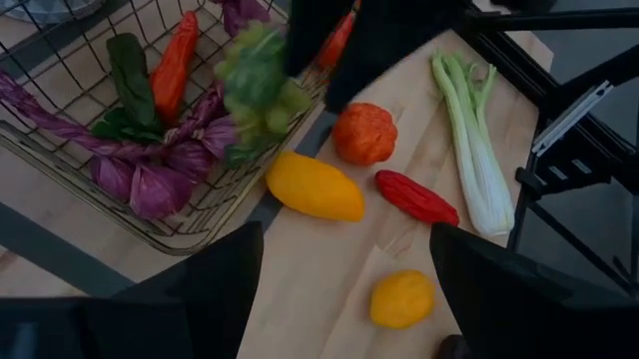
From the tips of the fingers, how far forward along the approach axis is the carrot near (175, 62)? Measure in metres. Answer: 0.242m.
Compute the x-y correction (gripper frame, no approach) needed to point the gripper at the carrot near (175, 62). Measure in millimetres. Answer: Left: 156mm / up: 59mm.
